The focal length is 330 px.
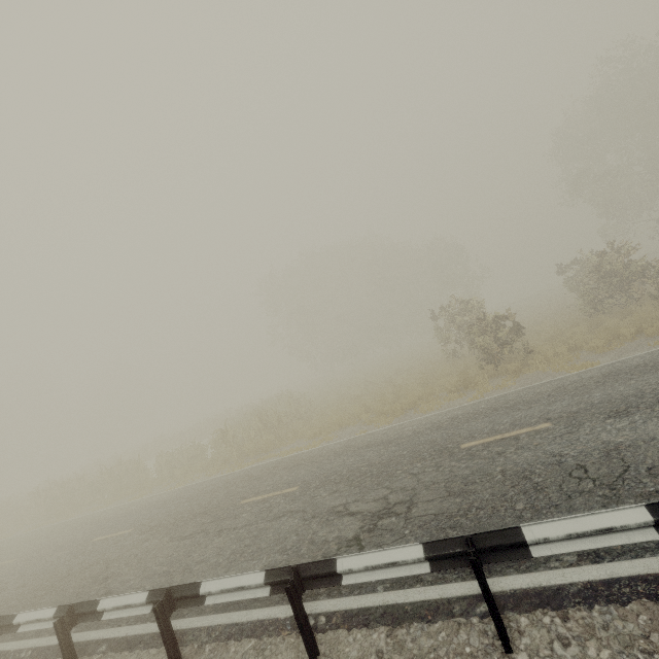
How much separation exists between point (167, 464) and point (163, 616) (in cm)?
1599

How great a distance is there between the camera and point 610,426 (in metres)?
5.61

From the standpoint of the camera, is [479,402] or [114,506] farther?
[114,506]

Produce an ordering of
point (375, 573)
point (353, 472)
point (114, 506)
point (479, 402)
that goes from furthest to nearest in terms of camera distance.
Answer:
point (114, 506)
point (479, 402)
point (353, 472)
point (375, 573)

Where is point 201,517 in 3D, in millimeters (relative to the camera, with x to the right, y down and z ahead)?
(-3423, 5017, 8797)

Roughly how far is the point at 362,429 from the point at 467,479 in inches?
254

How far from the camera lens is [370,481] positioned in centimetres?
705

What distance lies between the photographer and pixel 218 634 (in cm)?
449

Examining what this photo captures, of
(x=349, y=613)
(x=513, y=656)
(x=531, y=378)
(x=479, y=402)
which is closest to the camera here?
(x=513, y=656)

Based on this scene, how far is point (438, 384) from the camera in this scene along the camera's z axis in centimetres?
1521

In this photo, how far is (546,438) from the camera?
604 cm

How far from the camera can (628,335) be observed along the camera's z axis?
11172 mm

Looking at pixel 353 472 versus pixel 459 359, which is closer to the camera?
pixel 353 472

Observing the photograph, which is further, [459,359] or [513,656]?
[459,359]

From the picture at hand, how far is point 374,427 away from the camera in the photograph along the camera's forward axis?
12312mm

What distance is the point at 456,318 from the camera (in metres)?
17.6

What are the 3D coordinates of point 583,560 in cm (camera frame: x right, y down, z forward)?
(265, 241, 344)
